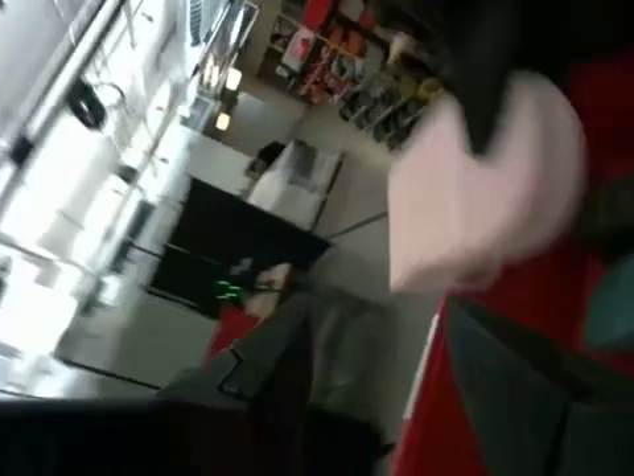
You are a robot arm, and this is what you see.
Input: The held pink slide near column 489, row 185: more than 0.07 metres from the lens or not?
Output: yes
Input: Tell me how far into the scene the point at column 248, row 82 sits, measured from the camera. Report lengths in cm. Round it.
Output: The depth is 553 centimetres.
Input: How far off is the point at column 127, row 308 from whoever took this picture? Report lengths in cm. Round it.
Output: The point at column 127, row 308 sits about 444 centimetres away.
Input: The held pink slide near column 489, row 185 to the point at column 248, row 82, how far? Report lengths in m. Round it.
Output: It comes to 5.78 metres.
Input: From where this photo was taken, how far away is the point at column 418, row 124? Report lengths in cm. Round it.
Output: Somewhere near 337 centimetres.
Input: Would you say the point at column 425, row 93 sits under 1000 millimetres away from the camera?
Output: no
